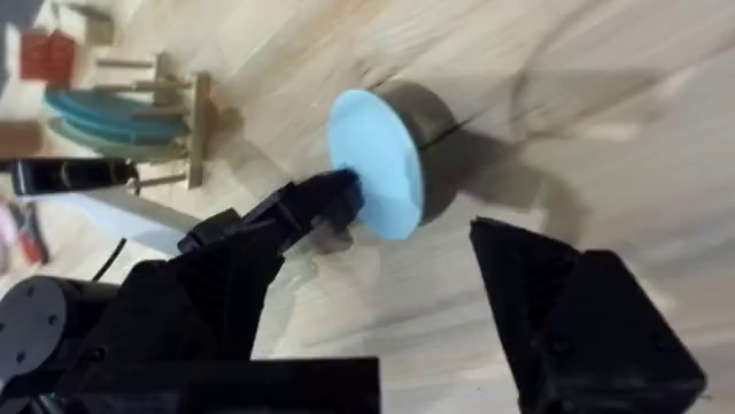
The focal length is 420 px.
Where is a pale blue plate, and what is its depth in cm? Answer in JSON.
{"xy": [373, 150], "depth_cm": 31.0}
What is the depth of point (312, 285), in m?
0.404
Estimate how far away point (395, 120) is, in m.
0.267
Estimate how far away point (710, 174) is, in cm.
22.7
